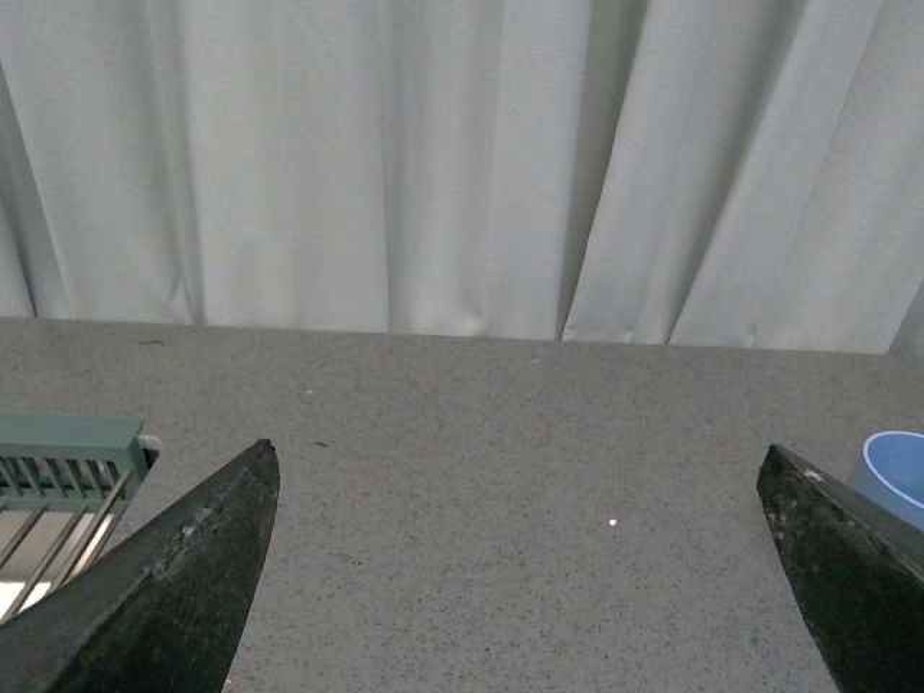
What's the z-distance of the blue cup located at 890,454 from the camera?
a. 0.204 meters b. 0.392 meters
Answer: b.
Lateral offset, tool tip to the blue cup located at 890,454?
a. left 0.285 meters b. right 0.285 meters
Answer: b.
